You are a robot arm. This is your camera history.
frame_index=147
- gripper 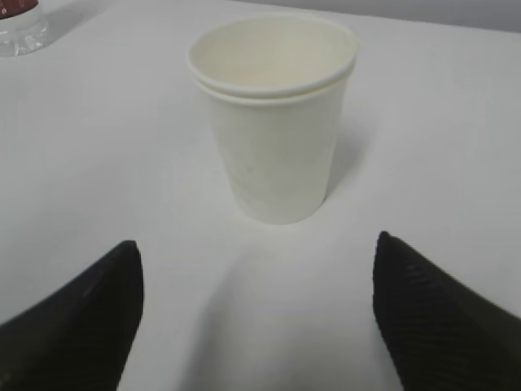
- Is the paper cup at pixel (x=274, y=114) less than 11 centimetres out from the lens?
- No
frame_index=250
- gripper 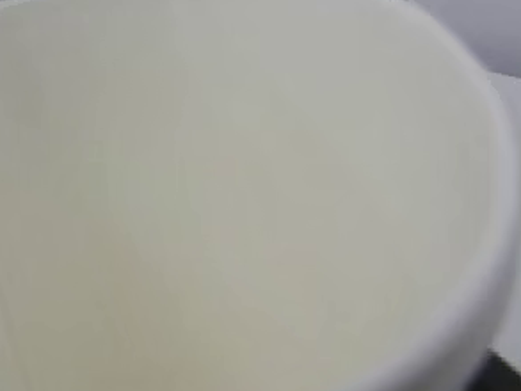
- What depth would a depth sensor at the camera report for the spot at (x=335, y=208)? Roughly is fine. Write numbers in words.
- Twelve centimetres
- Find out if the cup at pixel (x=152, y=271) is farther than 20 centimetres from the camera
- No
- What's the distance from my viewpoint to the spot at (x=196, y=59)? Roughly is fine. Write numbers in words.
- Eleven centimetres
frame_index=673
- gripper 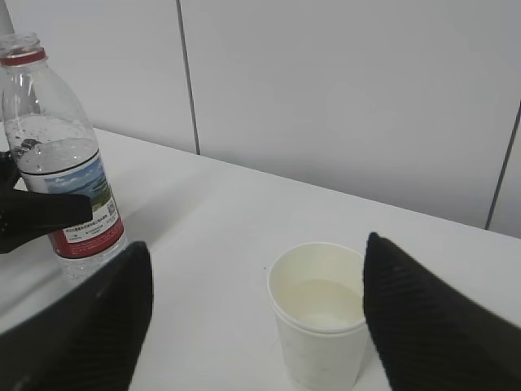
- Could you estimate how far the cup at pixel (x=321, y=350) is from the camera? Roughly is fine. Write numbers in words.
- Twenty-five centimetres
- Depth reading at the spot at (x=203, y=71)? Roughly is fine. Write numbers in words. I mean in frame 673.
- Fifty-five centimetres
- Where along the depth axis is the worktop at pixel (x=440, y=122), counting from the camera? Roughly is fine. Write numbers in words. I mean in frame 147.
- Twenty-seven centimetres
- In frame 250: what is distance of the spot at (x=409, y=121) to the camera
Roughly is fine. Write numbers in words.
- Ten centimetres
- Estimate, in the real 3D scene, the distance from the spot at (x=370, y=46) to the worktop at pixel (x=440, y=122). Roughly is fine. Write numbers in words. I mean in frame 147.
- Thirteen centimetres
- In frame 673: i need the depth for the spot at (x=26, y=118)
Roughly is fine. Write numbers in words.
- Thirty centimetres
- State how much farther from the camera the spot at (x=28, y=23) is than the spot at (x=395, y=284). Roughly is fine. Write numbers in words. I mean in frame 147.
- Twenty-eight centimetres
